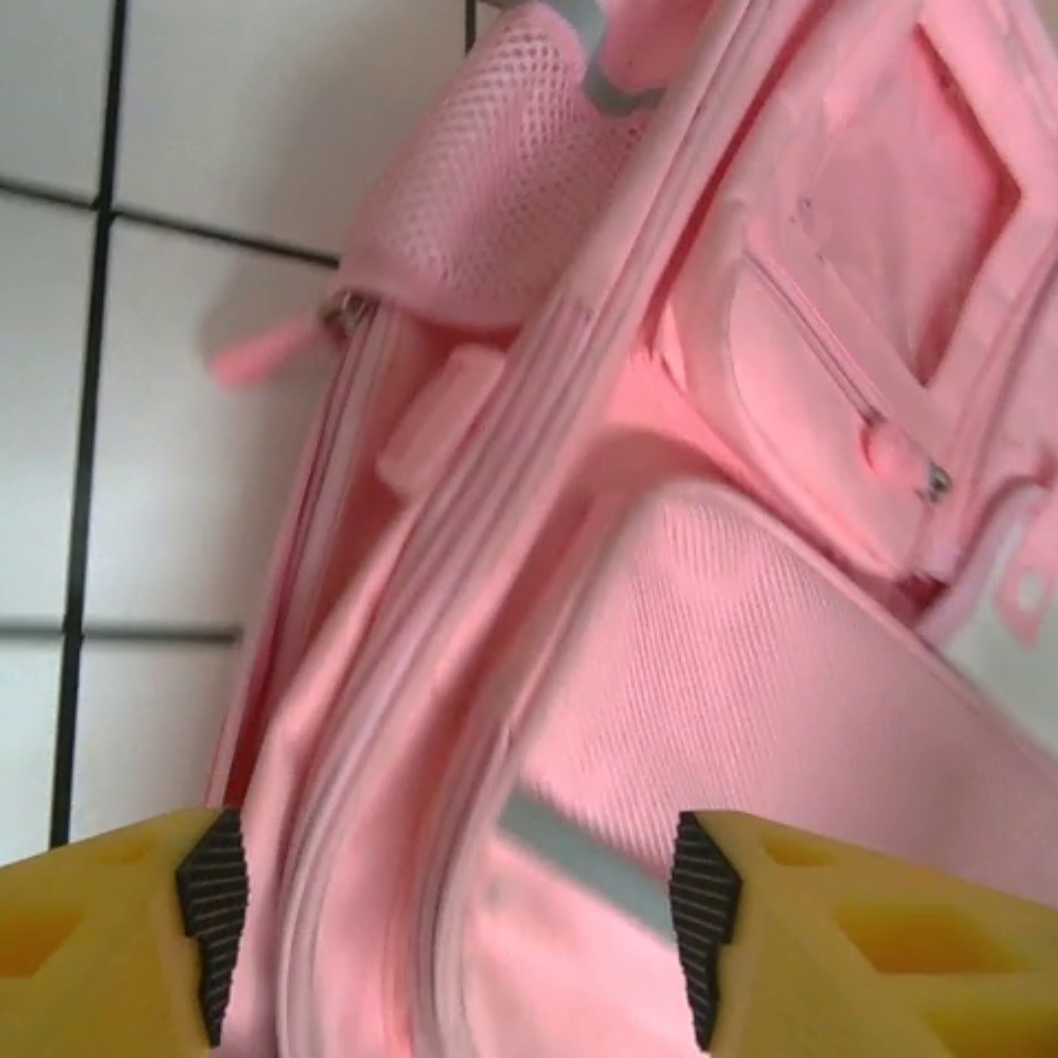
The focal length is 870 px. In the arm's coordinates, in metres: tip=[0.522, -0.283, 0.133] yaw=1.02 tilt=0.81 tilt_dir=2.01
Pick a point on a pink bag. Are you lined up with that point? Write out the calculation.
Pink bag: at (730, 468)
Spot straight below the gripper: (255, 793)
Gap right in the image ~ 0.111 m
Gap up in the image ~ 0.071 m
Image right, in the arm's axes = (cos(yaw), sin(yaw)) = (cos(1.02), sin(1.02)) = (0.523, 0.852)
Image up, in the arm's axes = (-sin(yaw), cos(yaw)) = (-0.852, 0.523)
Move = gap right * image right + gap up * image up = 0.111 * (0.523, 0.852) + 0.071 * (-0.852, 0.523) = (-0.002, 0.132) m
Target = tip + move = (0.522, -0.283) + (-0.002, 0.132) = (0.520, -0.151) m
Distance to move = sqrt((-0.002)**2 + 0.132**2) = 0.132 m
Lined up (within 0.02 m)? 0.132 >= 0.02, so no
